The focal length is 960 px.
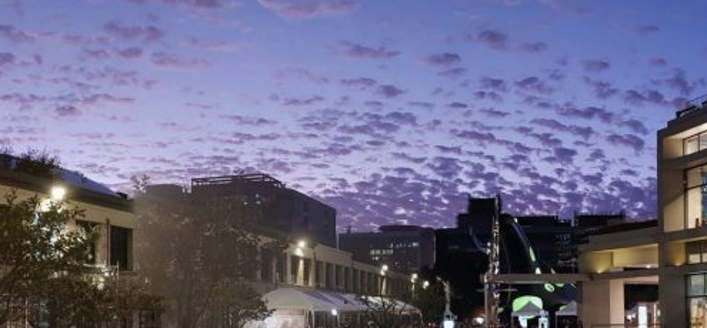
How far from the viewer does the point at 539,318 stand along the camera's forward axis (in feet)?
215

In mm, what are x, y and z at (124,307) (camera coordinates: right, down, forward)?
(-6697, 4196, 27531)

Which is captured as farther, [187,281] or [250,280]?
[250,280]

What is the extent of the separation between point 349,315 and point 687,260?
1846 centimetres

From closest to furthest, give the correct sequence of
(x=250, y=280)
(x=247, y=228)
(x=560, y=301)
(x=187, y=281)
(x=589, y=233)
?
(x=187, y=281), (x=247, y=228), (x=250, y=280), (x=589, y=233), (x=560, y=301)

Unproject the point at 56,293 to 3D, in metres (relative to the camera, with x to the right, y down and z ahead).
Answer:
(-6.03, 2.61, 18.96)

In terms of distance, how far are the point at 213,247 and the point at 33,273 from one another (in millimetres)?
20440

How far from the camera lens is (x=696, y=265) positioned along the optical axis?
4687 centimetres

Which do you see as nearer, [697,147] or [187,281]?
[187,281]

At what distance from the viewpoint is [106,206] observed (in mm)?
45984

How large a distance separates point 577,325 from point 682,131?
1240 cm

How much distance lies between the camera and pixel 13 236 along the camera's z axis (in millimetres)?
16715

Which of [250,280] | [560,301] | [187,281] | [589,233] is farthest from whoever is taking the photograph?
[560,301]

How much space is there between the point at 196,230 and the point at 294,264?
3225 cm

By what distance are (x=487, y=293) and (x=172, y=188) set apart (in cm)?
2843

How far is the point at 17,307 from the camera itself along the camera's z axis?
57.2 ft

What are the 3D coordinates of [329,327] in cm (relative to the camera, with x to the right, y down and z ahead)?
(-132, 876, 5124)

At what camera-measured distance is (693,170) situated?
48.2m

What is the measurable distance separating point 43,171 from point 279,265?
2572 centimetres

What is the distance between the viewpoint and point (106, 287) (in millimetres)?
24767

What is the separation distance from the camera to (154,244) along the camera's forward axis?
161 ft

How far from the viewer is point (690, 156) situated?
47333 millimetres
